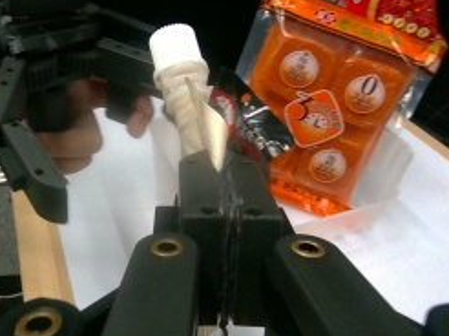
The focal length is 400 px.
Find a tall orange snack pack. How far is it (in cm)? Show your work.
Location: (345, 46)
Endpoints: (246, 41), (413, 101)
Size in pixels = sqrt((413 - 246)**2 + (101 - 41)**2) = 177 px
Real size ~ 17.3 cm
Depth = focal length * real size / size in pixels = 400 * 17.3 / 177 = 39.1 cm
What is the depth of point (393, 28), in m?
0.373
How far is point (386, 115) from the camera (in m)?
0.390
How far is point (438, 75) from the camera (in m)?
1.461
